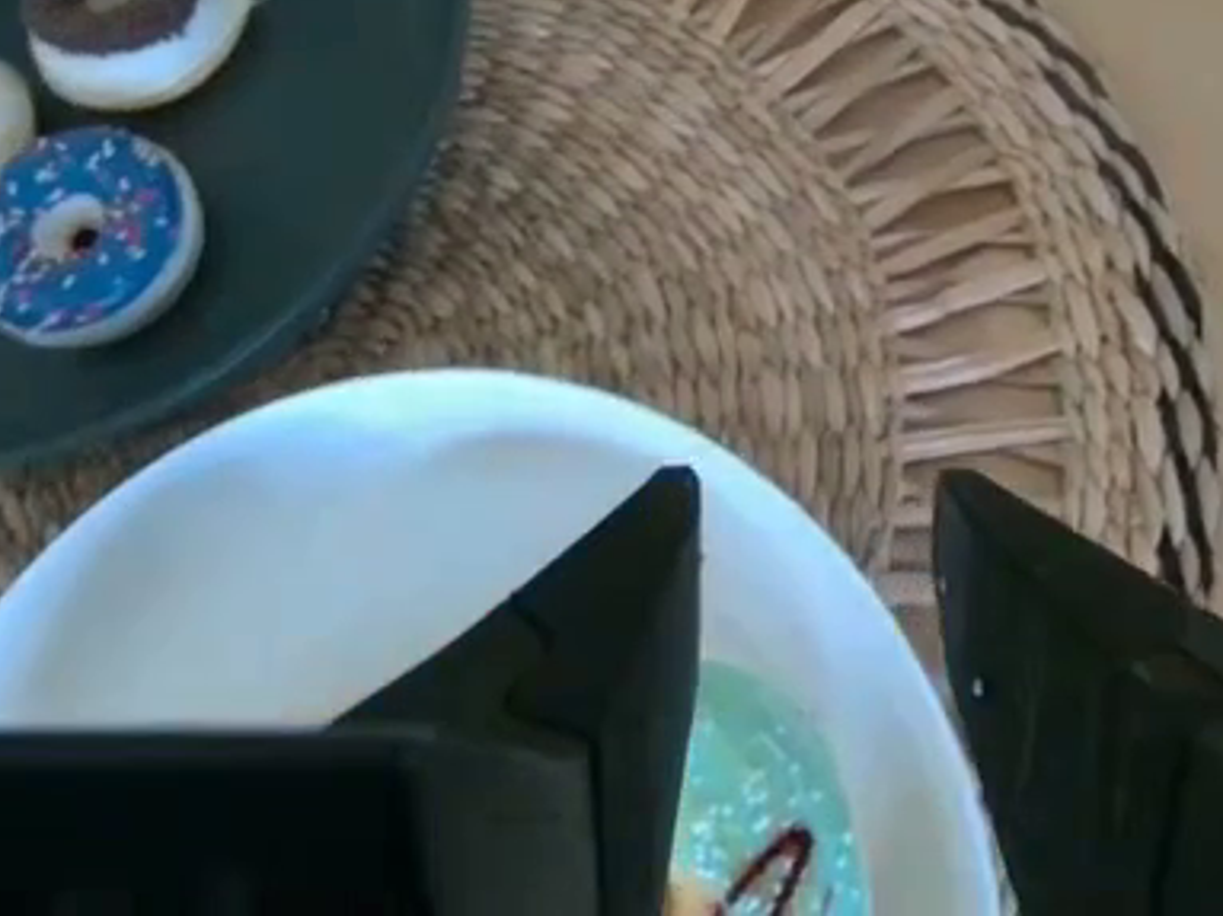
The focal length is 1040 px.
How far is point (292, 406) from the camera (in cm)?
19.8
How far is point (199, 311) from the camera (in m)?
0.228
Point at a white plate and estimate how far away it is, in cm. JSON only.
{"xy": [327, 534], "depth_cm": 20.6}
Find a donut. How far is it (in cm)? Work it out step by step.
Location: (84, 228)
Edge pixels: (8, 166), (157, 315)
Size in pixels = √((157 - 8)² + (315 - 166)²) = 211 px
Real size ≈ 4.7 cm
Depth = focal length · real size / size in pixels = 1040 · 4.7 / 211 = 23.2 cm
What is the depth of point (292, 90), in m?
0.245
